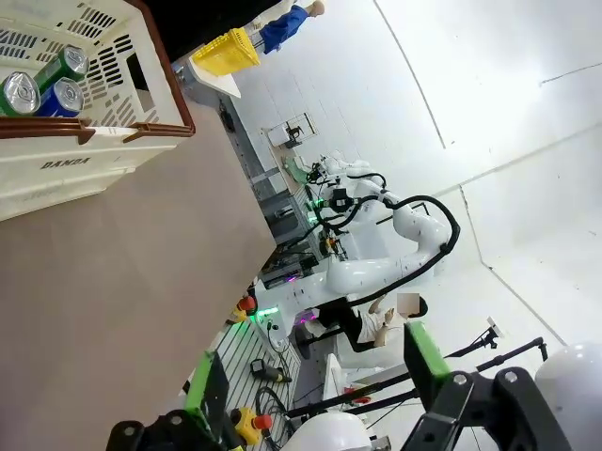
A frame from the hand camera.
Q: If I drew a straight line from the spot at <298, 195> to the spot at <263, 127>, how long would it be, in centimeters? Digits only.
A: 191.4
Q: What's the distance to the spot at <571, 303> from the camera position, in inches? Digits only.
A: 96.3
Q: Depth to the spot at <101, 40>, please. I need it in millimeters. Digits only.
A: 417
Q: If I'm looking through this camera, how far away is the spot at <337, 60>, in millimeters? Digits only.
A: 4062
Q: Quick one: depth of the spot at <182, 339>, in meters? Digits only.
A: 0.575
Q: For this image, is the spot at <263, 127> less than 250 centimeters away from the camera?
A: no
